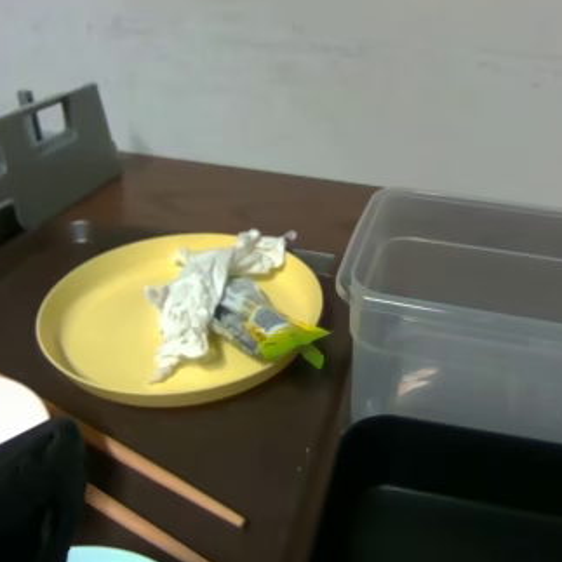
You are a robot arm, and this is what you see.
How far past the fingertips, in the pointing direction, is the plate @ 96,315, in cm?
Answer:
About 26.5 centimeters.
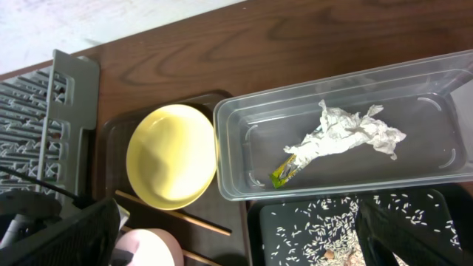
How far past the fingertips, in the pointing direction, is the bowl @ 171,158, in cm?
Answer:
About 30.8 centimeters.
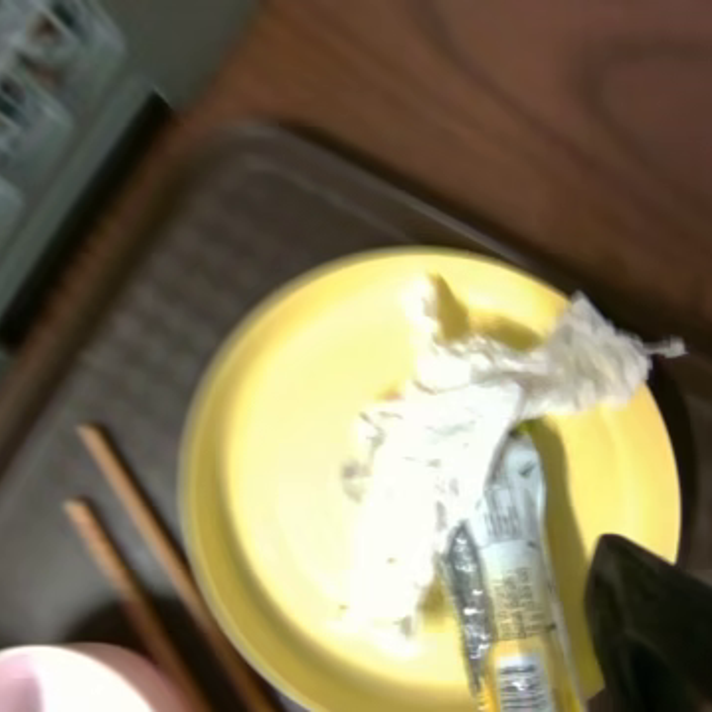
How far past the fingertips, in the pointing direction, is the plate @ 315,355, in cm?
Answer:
About 17.7 centimeters.
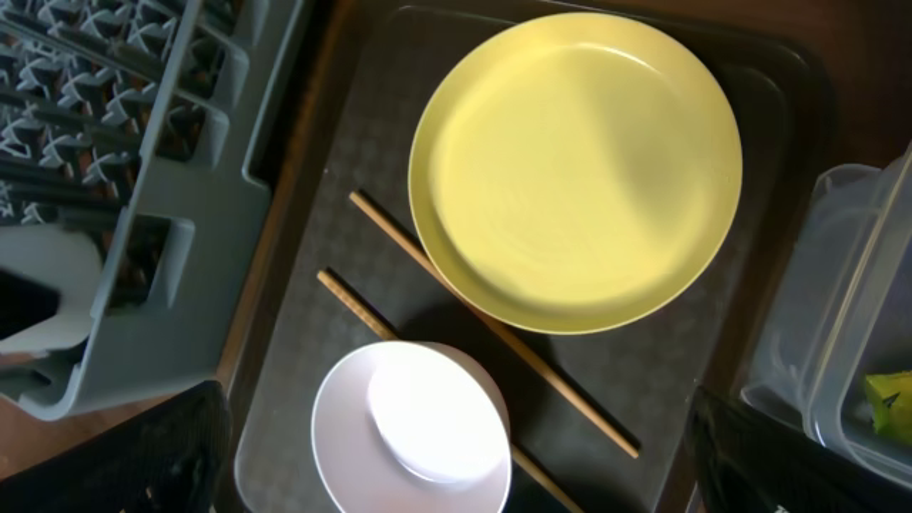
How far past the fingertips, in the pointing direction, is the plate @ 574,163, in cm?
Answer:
About 20.7 centimeters.
